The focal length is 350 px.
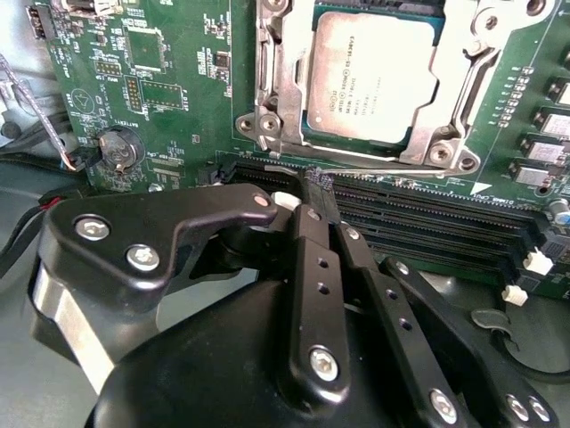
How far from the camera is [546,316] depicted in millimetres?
166

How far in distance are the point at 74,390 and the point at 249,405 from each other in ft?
0.36

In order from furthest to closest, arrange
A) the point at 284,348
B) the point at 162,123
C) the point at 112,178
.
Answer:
the point at 112,178, the point at 162,123, the point at 284,348

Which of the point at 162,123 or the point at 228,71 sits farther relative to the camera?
the point at 162,123

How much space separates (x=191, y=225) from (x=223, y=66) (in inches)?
3.24

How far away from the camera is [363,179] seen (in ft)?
0.51

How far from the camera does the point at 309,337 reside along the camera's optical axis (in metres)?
0.07

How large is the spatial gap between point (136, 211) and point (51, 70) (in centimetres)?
15.2

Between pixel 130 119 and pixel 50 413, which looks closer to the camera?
pixel 50 413

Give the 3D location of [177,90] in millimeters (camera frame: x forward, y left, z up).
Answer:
(155, 47, 54)

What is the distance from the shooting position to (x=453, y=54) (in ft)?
0.38

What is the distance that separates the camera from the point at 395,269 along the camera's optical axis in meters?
0.12

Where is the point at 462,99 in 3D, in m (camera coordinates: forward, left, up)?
(0.124, -0.063, 0.040)

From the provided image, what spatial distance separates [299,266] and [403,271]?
0.149ft

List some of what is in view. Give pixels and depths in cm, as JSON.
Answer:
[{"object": "thin locking lever", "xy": [392, 172], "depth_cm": 14.9}, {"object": "cpu cover", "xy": [289, 85], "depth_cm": 13.4}]

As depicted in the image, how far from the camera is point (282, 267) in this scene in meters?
0.10

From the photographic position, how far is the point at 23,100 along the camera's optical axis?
199 millimetres

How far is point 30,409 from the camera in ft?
0.41
